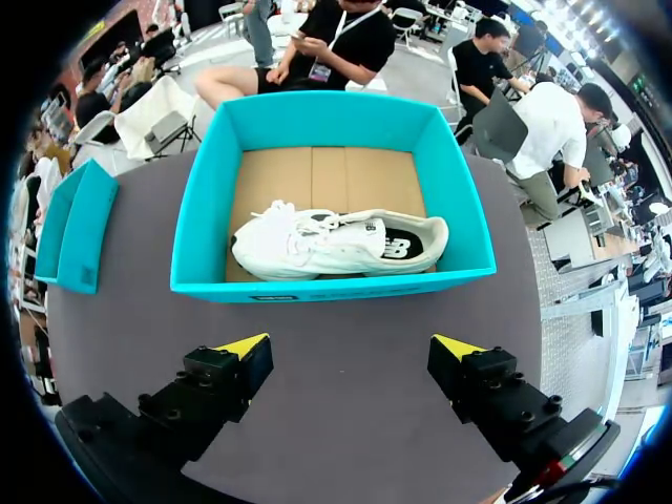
Question: distance from camera to pixel (290, 172)? [inches] Reply in plain English.
Answer: Pixel (290, 172) sits 14.7in from the camera.

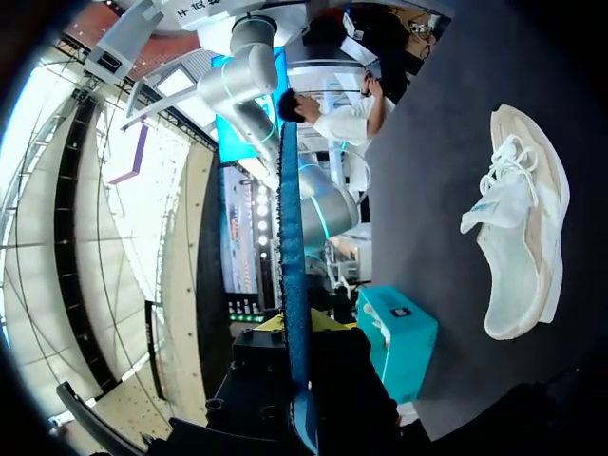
Question: distance from camera to pixel (203, 318)? [inches] Reply in plain English.
Answer: Pixel (203, 318) sits 196.7in from the camera.

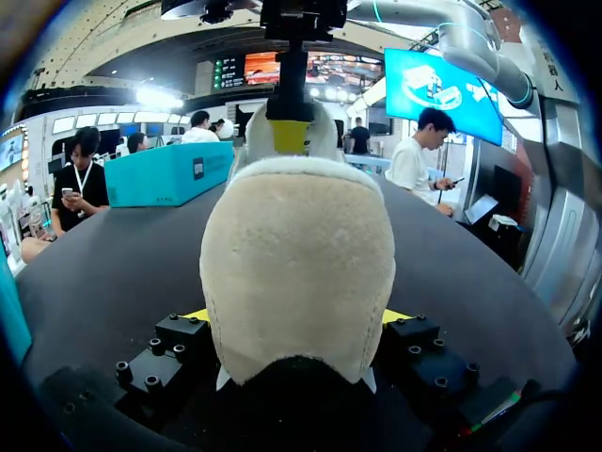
Question: distance from camera to pixel (452, 119)? [inches] Reply in plain English.
Answer: Pixel (452, 119) sits 38.6in from the camera.

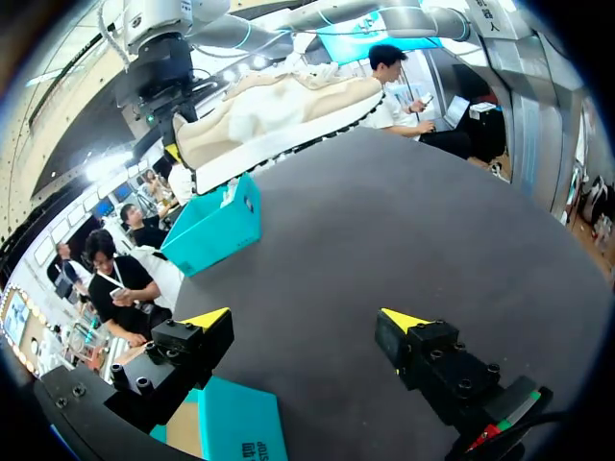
Question: distance from camera to pixel (334, 239)? [inches] Reply in plain English.
Answer: Pixel (334, 239) sits 17.2in from the camera.

